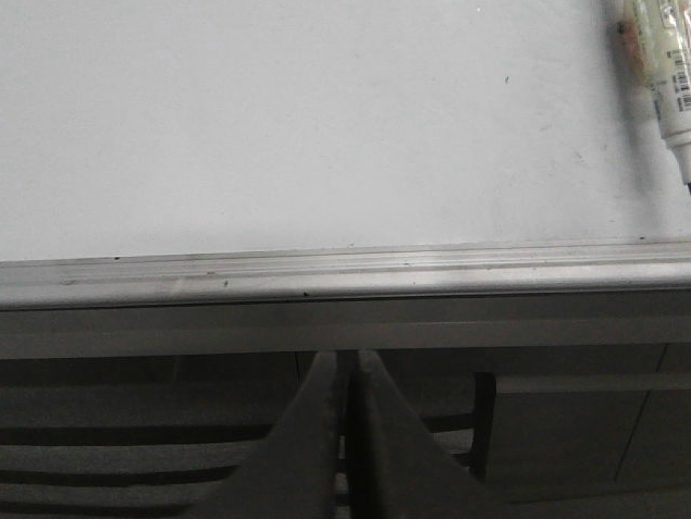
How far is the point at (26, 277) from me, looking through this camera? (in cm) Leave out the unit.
23.6

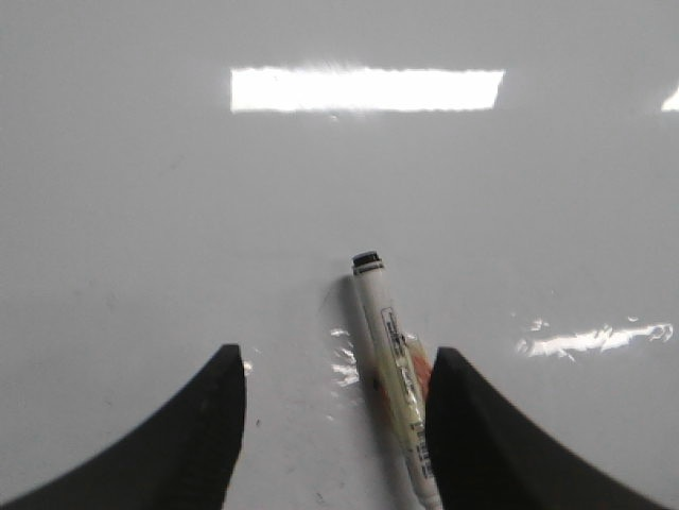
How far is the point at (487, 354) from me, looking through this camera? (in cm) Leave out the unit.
27.2

